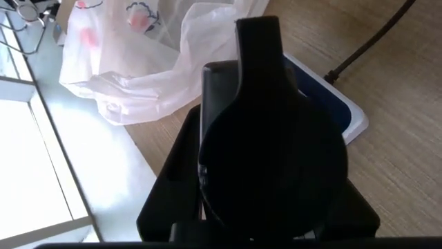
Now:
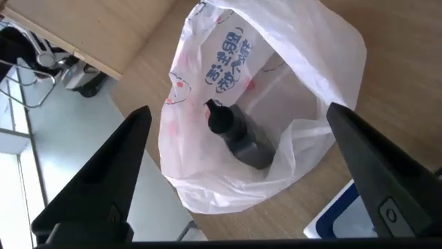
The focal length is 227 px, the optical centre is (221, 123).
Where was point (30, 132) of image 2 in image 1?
[34, 79]
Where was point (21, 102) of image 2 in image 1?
[18, 49]
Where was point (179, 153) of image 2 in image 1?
[89, 61]
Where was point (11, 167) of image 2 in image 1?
[25, 113]
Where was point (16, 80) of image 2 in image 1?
[9, 26]
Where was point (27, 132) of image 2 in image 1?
[31, 79]
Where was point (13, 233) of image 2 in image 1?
[38, 169]
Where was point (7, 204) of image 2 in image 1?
[28, 145]
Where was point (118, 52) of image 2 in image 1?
out of view
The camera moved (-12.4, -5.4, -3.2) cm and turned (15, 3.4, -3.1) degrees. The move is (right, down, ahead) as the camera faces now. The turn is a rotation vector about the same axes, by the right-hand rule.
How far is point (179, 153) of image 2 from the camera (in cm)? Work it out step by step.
Match in image 1: (89, 61)
Lens distortion: small
Corrected for the turn = (89, 61) rotated by (-15, -3.4, 3.1) degrees = (78, 114)
Shift in x = 78 - 179 = -101 px
Pixels from centre = 78 - 221 = -143 px
Depth = (focal length * move right - pixels from centre * move ahead) / shift = (227 * (-12.4) - (-143) * (-3.2)) / (-101) = (-2814.8 - 457.6) / (-101) = -3272.4 / (-101) = 32.4 cm
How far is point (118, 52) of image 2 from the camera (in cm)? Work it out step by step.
Match in image 1: out of view, so can't triangulate
Depth: about 58.3 cm
